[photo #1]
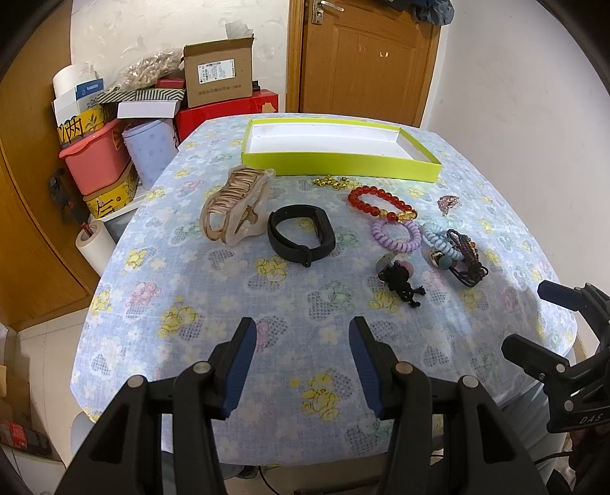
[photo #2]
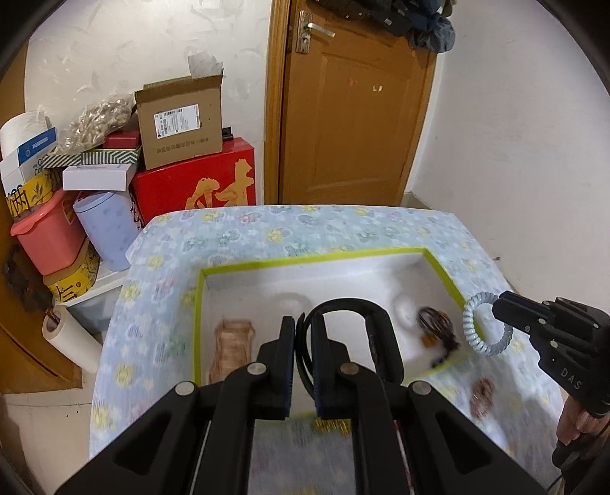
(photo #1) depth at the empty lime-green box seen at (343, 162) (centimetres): 26.3
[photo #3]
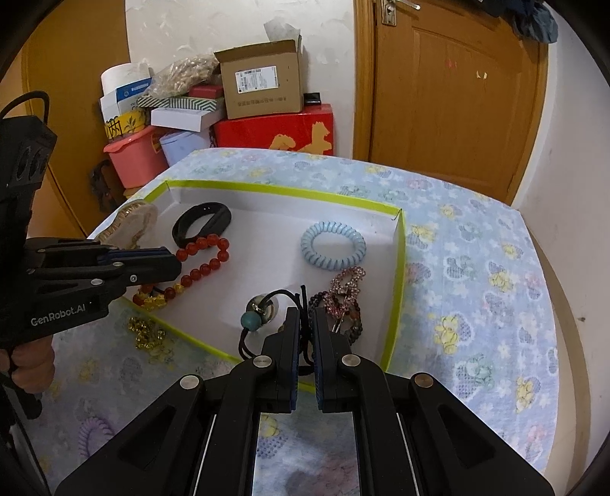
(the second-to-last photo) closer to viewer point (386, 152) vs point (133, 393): point (133, 393)
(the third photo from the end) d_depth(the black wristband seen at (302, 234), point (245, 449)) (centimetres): 11.2
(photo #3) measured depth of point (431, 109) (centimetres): 65.5
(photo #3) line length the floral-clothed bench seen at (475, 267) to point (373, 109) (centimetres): 77.6
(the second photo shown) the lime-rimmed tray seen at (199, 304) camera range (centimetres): 20.0
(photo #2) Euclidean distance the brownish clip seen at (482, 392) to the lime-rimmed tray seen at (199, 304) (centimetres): 31.2
